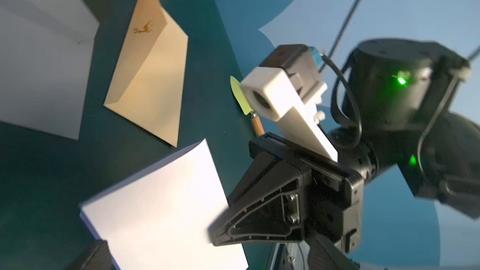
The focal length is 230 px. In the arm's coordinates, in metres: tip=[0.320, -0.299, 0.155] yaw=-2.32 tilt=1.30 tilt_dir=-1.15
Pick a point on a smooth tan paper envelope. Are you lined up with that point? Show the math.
Smooth tan paper envelope: pixel (145, 88)
Where the gripper would land, going straight down: (48, 257)
Gap right in the image ≈ 0.047 m
Gap up in the image ≈ 0.179 m
Image right, in the arm's axes = (cos(yaw), sin(yaw)) = (cos(-2.32), sin(-2.32)) = (-0.681, -0.732)
Image up, in the arm's axes = (-sin(yaw), cos(yaw)) = (0.732, -0.681)
Move = gap right * image right + gap up * image up = 0.047 * (-0.681, -0.732) + 0.179 * (0.732, -0.681) = (0.099, -0.156) m
Target = tip + move = (0.320, -0.299) + (0.099, -0.156) = (0.419, -0.455) m
Length of the move = sqrt(0.099^2 + (-0.156)^2) = 0.185 m
Lined up (within 0.02 m)? 0.185 >= 0.02, so no
